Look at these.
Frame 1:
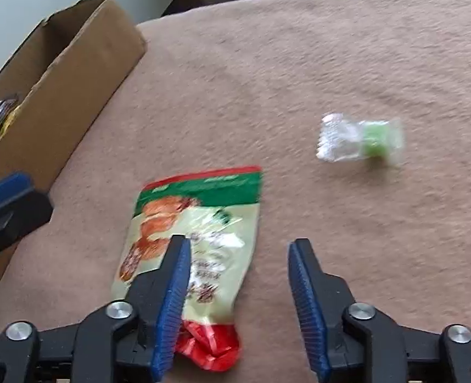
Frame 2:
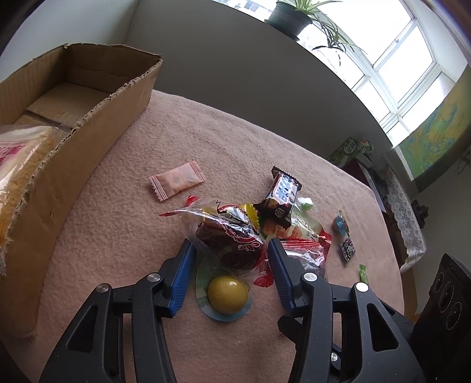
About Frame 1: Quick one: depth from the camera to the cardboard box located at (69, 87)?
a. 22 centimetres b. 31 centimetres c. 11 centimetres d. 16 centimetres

a. 22 centimetres

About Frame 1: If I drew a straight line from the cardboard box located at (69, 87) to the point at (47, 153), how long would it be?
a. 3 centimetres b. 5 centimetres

b. 5 centimetres

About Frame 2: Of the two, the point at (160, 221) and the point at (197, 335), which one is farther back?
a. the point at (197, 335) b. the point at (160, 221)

b. the point at (160, 221)

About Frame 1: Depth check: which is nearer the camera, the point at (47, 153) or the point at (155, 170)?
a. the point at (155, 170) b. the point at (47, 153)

a. the point at (155, 170)

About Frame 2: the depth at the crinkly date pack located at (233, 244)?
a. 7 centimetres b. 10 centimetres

b. 10 centimetres

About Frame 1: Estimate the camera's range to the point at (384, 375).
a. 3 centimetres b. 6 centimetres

b. 6 centimetres

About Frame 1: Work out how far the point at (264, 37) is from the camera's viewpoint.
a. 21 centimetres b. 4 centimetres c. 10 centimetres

a. 21 centimetres

